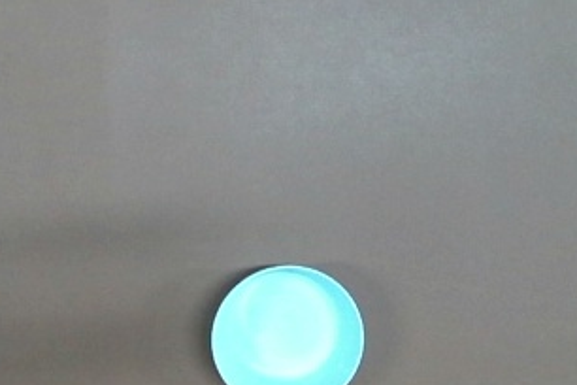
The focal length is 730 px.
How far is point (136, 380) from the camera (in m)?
0.622
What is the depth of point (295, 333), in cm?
60.3
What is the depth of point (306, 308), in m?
0.598
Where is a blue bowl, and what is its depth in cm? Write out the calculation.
Pixel: (287, 340)
Endpoints: (212, 339), (362, 339)
Span in the image = 362 - 212 = 150 px
Actual span: about 12.2 cm
Depth = focal length * actual span / span in the image = 730 * 12.2 / 150 = 59.4 cm
